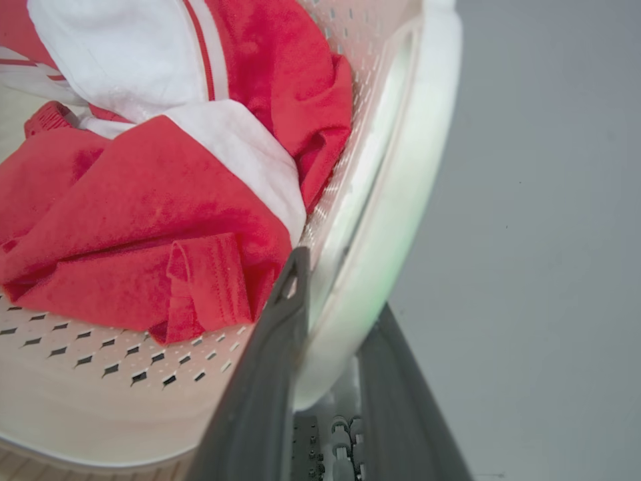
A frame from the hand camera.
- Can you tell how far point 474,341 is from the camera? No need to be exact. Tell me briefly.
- Roughly 33 cm.
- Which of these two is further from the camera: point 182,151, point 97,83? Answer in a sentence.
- Point 97,83, it's more distant.
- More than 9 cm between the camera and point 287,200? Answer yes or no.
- Yes.
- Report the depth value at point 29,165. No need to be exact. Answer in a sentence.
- The camera is 18 cm from point 29,165.
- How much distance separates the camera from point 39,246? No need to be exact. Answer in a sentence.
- It's 16 cm away.
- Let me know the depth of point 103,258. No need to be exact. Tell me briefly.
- Roughly 17 cm.
